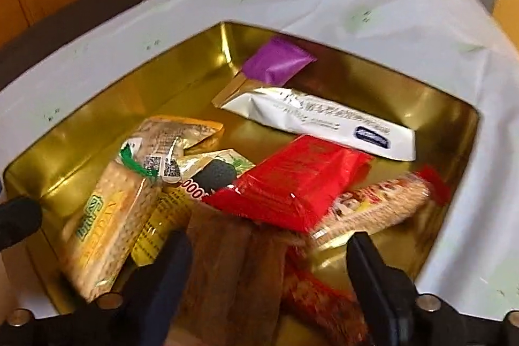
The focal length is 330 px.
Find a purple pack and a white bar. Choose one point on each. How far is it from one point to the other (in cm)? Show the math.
Purple pack: at (276, 59), depth ≈ 29.3 cm
White bar: at (324, 119), depth ≈ 26.4 cm
Offset across the image ≈ 6.9 cm
Depth offset = 29.3 - 26.4 = 2.9 cm
Total distance = √(offset across the image² + depth offset²) = √(6.9² + 2.9²) = 7.5 cm
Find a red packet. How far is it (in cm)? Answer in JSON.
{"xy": [298, 180], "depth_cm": 19.5}
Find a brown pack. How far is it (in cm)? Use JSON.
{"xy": [236, 273], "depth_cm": 16.4}
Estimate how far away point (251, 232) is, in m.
0.172
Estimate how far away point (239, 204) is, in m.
0.182
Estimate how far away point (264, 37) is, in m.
0.324
